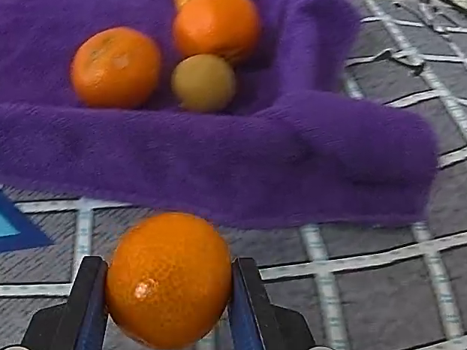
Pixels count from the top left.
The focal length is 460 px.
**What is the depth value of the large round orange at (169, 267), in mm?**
About 103 millimetres

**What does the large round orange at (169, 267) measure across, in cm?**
About 2.9 centimetres

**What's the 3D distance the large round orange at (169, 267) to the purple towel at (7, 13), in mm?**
About 256 millimetres

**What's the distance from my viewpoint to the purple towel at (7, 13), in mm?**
About 298 millimetres

